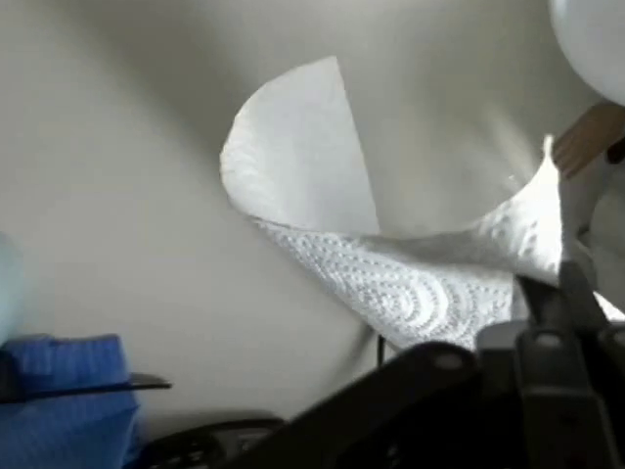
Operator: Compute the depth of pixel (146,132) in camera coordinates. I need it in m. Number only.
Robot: 0.433
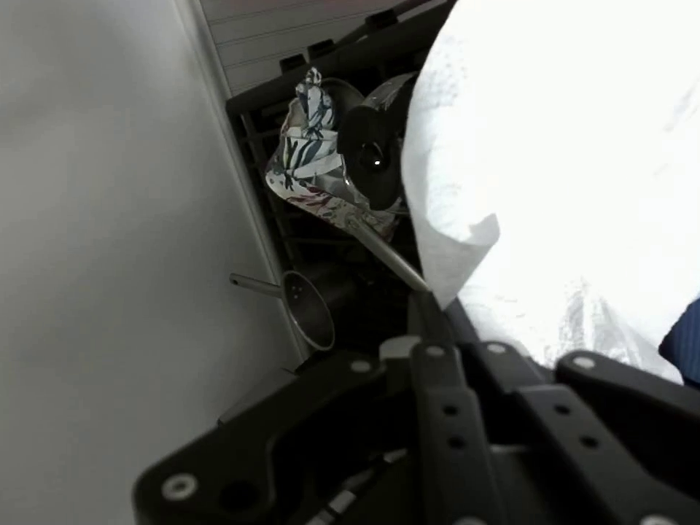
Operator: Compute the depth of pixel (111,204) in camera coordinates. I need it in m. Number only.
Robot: 0.952
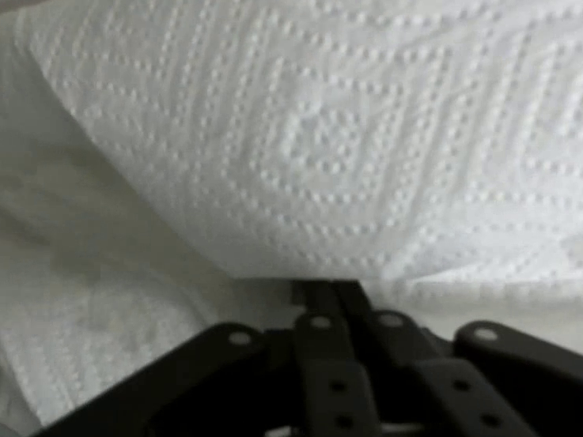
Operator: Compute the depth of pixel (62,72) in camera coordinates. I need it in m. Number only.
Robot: 0.133
